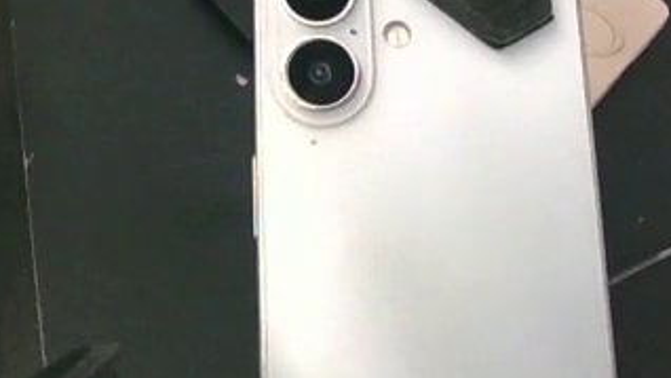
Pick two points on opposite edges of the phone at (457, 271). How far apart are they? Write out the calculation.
Actual size ≈ 7.0 cm
Edge pixels: (260, 277), (603, 267)
Size in pixels = sqrt((603 - 260)^2 + (277 - 267)^2) = 343 px
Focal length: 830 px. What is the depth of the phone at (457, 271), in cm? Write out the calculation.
Depth = focal length * actual size / size in pixels = 830 * 7.0 / 343 = 16.9 cm
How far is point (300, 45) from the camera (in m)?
0.168
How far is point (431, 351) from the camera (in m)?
0.161
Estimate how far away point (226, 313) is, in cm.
35.2
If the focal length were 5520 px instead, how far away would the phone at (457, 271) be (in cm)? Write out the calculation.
Depth = focal length * actual size / size in pixels = 5520 * 7.0 / 343 = 112.7 cm
